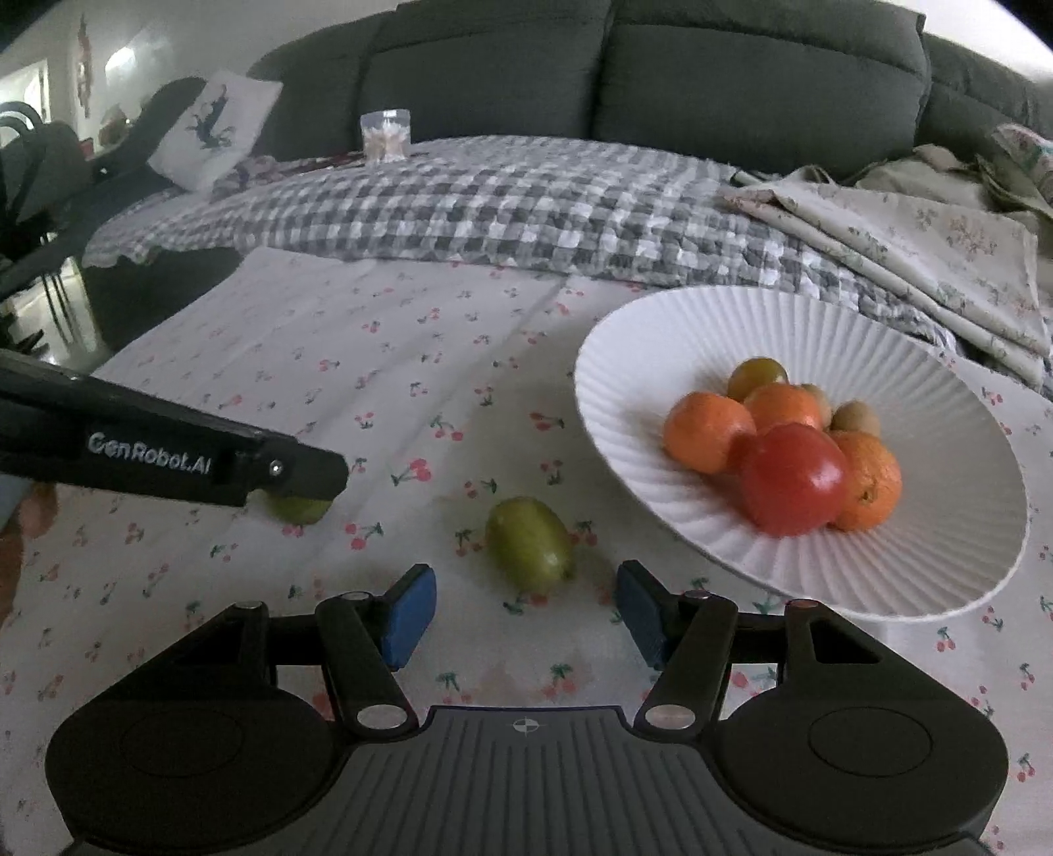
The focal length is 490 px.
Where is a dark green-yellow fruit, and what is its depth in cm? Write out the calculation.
Location: (528, 542)
Opposite edges: (499, 503), (559, 582)
Size in the image = sqrt((559 - 499)^2 + (582 - 503)^2) = 99 px
True size: about 3.3 cm
Distance = focal length * true size / size in the image = 490 * 3.3 / 99 = 16.3 cm
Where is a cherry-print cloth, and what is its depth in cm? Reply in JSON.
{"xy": [433, 373], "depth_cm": 27.1}
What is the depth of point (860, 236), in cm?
28.8
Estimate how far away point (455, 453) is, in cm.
22.0
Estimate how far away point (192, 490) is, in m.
0.097
